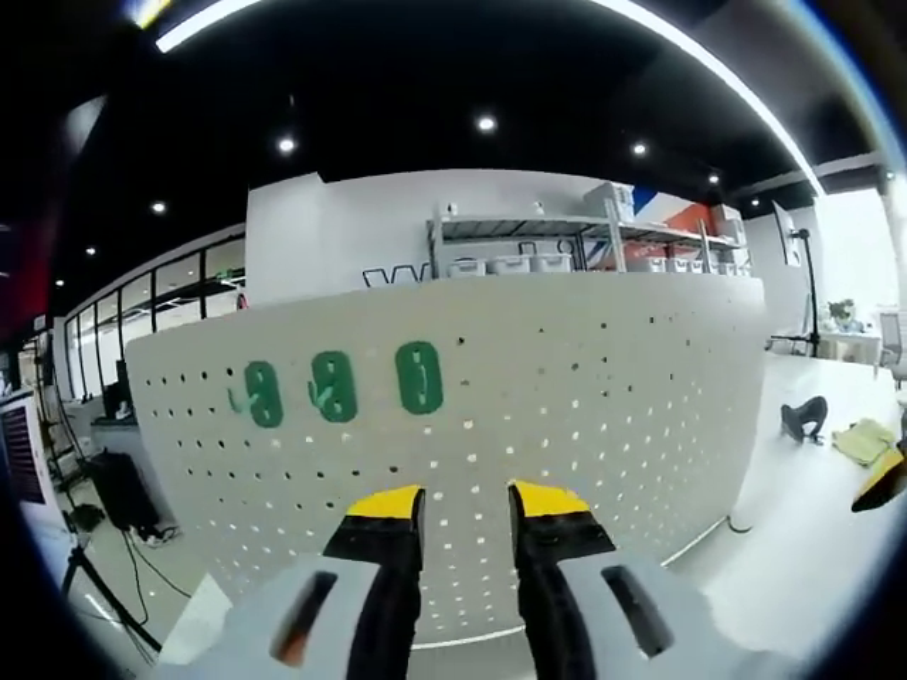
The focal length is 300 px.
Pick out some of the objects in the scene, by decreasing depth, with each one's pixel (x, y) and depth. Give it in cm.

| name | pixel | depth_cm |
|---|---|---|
| white storage bin | [675, 265] | 239.3 |
| white storage bin | [655, 264] | 239.0 |
| metal shelving unit | [442, 230] | 214.7 |
| white storage bin | [554, 262] | 210.3 |
| white storage bin | [516, 264] | 208.1 |
| white storage bin | [465, 268] | 205.4 |
| white pegboard | [638, 395] | 20.7 |

